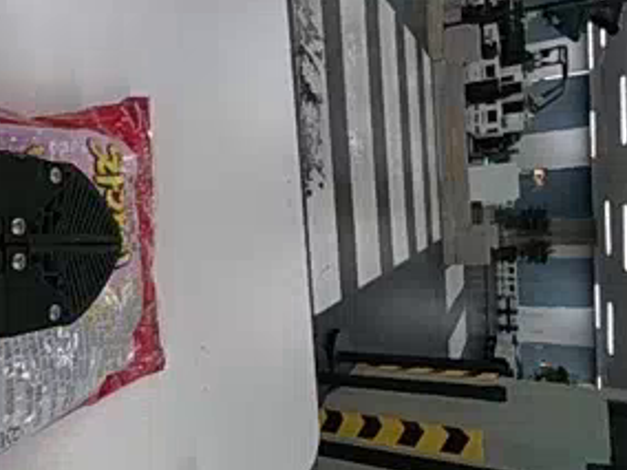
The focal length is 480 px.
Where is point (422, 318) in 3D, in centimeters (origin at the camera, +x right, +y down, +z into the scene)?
(111.4, 87.5, 511.4)

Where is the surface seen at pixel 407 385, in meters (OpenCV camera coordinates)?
(0.414, 0.677, 2.201)

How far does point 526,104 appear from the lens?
30.816 ft

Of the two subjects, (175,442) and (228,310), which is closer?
(175,442)

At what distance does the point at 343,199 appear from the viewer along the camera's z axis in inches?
117.19

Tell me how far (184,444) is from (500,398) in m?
1.966

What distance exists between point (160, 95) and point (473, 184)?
336.29 inches

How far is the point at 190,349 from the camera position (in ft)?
1.246

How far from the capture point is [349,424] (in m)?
2.319

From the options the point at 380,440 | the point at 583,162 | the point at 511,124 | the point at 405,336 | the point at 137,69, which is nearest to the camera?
the point at 137,69

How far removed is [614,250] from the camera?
35.452 feet

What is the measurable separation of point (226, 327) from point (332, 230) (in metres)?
2.378

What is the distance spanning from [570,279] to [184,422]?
1537.1 centimetres

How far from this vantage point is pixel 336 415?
2371 millimetres

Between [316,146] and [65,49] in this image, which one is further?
[316,146]

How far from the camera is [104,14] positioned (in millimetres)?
311

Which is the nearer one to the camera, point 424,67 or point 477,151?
point 424,67

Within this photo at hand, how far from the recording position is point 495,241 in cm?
826.0

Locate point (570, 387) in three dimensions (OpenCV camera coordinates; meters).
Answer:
(1.351, 0.811, 2.673)

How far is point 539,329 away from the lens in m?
14.262

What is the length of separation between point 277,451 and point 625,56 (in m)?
10.806

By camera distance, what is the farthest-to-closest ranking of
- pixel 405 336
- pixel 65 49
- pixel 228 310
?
pixel 405 336
pixel 228 310
pixel 65 49

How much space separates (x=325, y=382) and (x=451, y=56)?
5.265 metres
